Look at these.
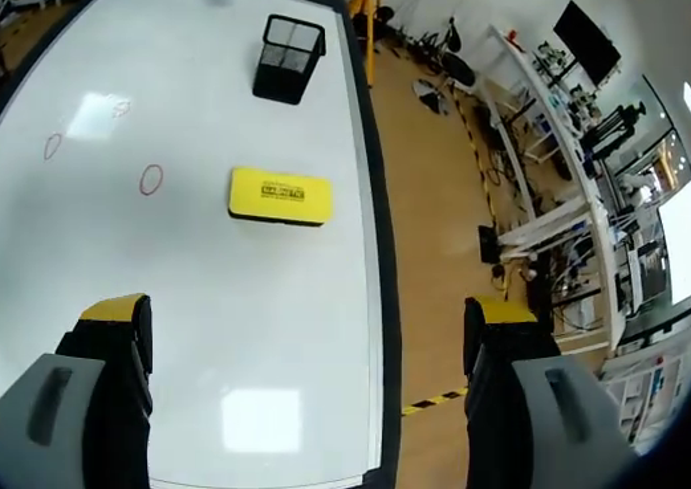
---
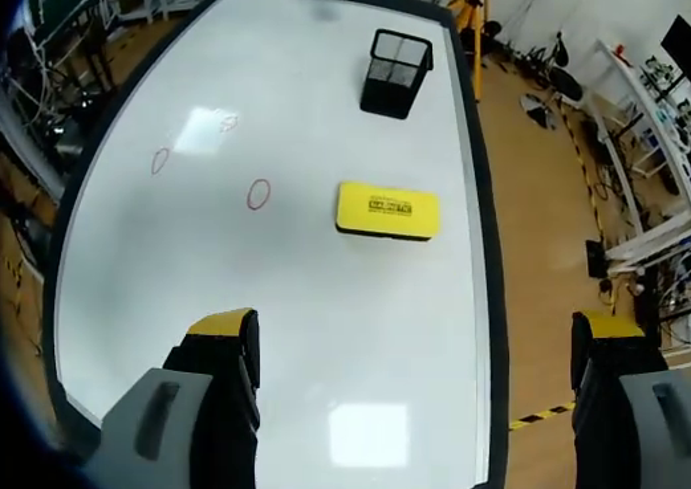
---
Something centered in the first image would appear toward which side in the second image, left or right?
right
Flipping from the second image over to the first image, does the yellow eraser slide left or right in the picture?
left
